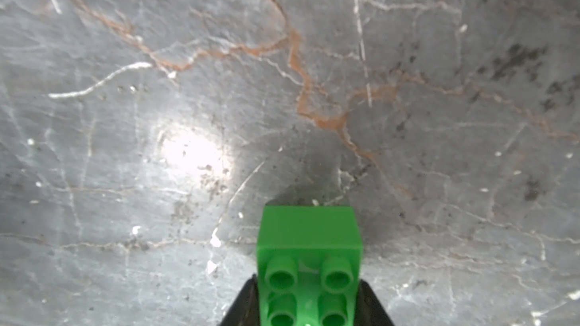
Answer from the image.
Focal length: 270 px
Which way should you move, and how far in each direction, so you point directly at the green brick located at (310, 241)? (in cm) Answer in a sentence.
Shift it 0.1 centimeters to the left and 2.7 centimeters up.
What's the depth of the green brick located at (310, 241) in this frame? (in cm) Answer in a sentence.
I'd say 8.0 centimeters.
